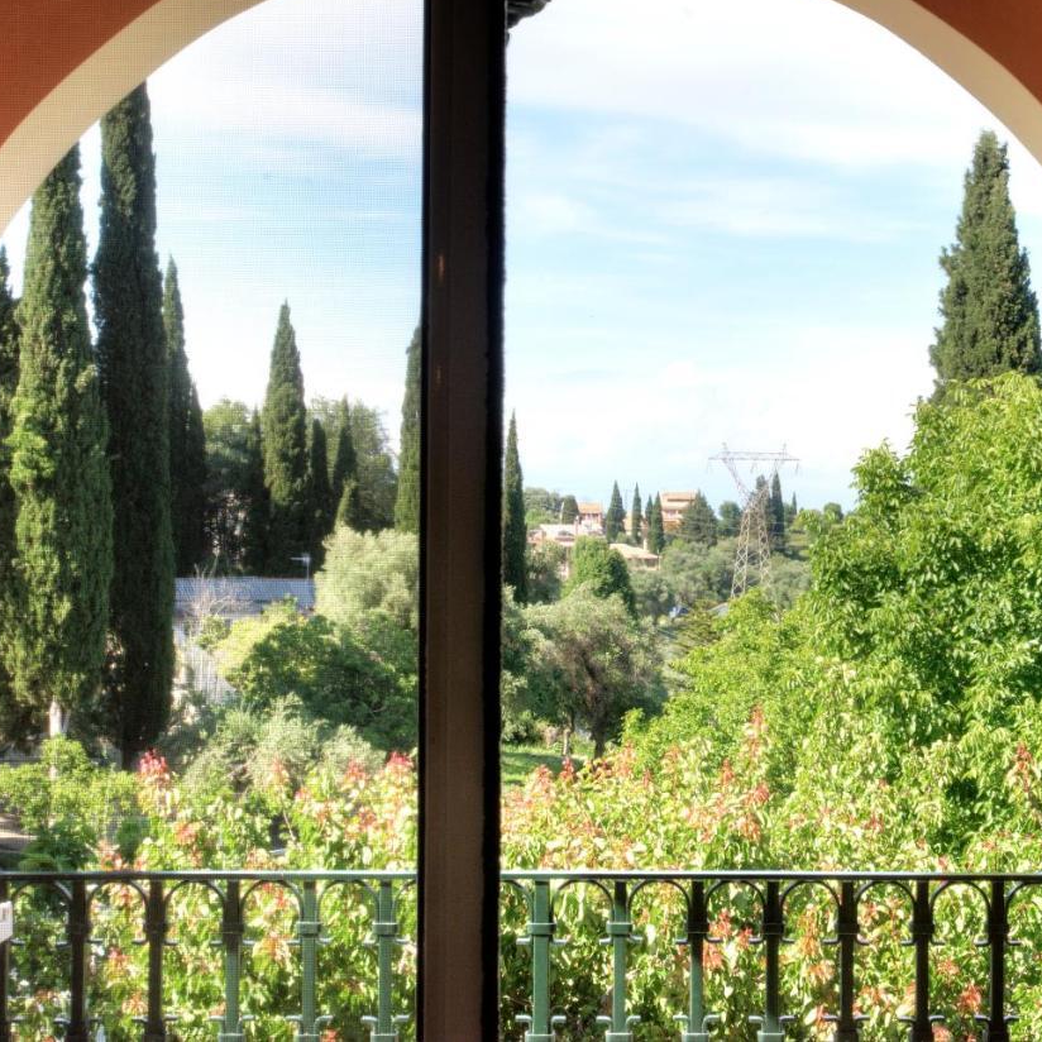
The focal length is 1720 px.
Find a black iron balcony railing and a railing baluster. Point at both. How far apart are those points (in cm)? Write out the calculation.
Black iron balcony railing: pixel (842, 943), depth ≈ 422.5 cm
Railing baluster: pixel (541, 962), depth ≈ 384.3 cm
Difference in the image plane ≈ 70.9 cm
Depth difference = 422.5 - 384.3 = 38.2 cm
Straight-line distance = √(difference in the image plane² + depth difference²) = √(70.9² + 38.2²) = 80.5 cm
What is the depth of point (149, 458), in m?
2.251
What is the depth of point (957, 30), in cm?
348.8
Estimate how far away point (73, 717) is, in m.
2.272
